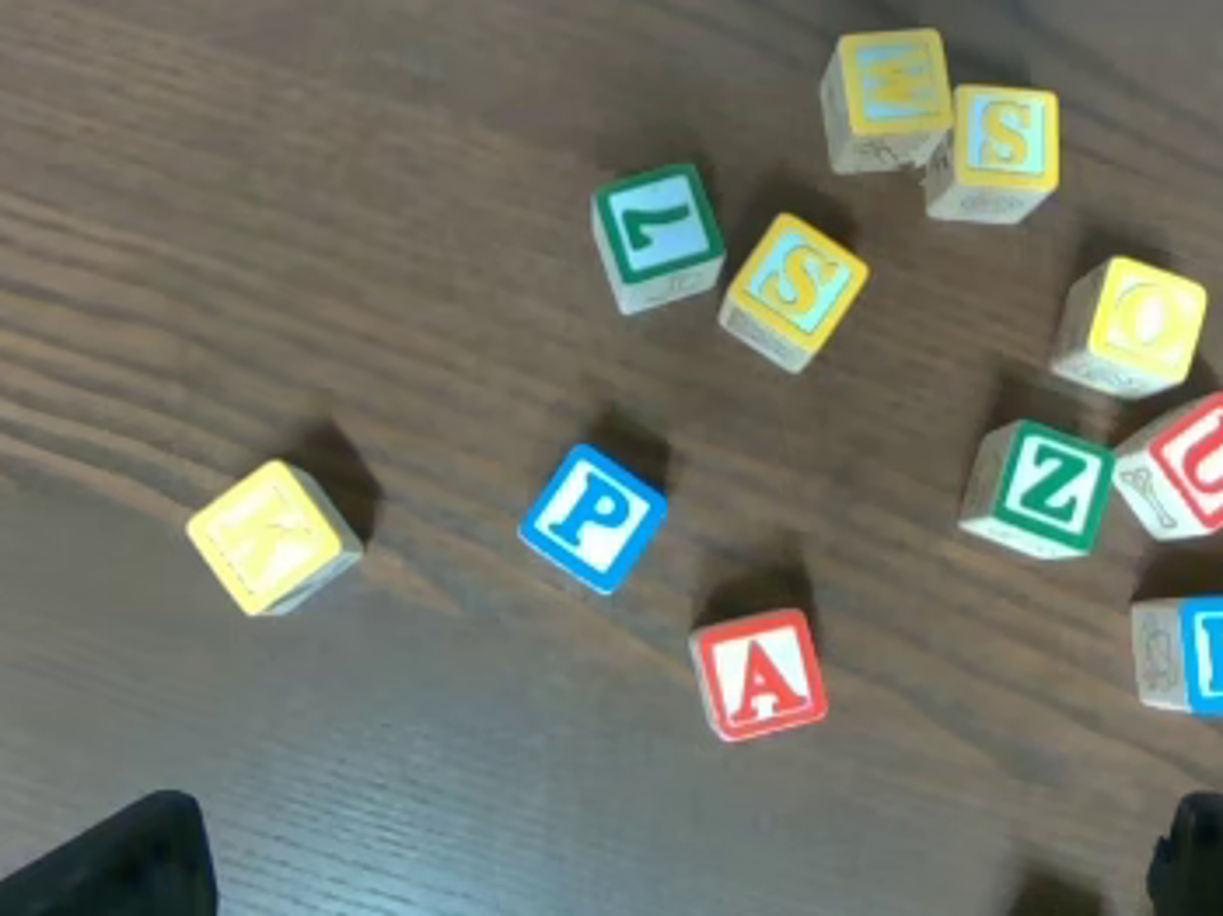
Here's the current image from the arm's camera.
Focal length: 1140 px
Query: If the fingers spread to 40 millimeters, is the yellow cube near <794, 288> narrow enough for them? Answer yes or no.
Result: Yes
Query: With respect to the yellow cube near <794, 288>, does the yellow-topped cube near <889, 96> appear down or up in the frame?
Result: Up
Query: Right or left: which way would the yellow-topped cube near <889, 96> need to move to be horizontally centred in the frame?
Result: Left
